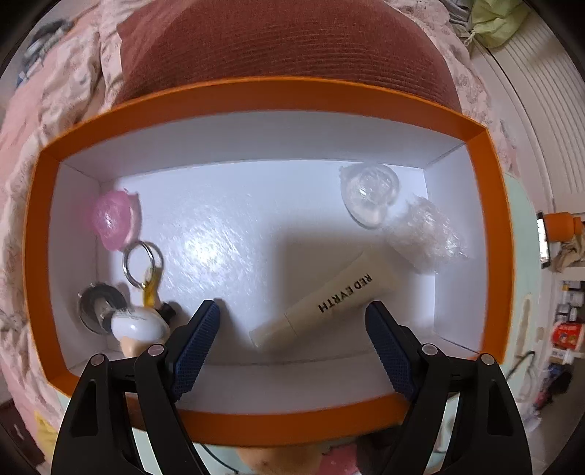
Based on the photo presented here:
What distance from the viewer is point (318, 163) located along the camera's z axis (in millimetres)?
129

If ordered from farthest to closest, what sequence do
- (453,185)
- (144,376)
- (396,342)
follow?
(453,185), (396,342), (144,376)

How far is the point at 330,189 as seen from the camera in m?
0.13

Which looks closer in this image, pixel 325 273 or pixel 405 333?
pixel 405 333

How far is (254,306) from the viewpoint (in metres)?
0.12

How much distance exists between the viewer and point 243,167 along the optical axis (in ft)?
0.43

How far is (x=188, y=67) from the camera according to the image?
0.10 meters

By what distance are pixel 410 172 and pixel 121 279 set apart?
0.666 feet

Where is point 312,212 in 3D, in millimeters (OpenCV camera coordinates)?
(12, -19, 126)

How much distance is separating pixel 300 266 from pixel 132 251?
107 millimetres

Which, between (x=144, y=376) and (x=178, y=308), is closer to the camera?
(x=144, y=376)

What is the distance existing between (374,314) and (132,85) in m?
0.22

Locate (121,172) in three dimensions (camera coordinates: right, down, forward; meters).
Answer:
(-0.114, -0.049, 0.114)

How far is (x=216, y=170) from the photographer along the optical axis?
0.416 ft

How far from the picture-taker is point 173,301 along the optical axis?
4.63 inches

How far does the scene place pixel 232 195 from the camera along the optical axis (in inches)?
4.92

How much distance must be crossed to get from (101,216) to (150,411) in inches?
5.16
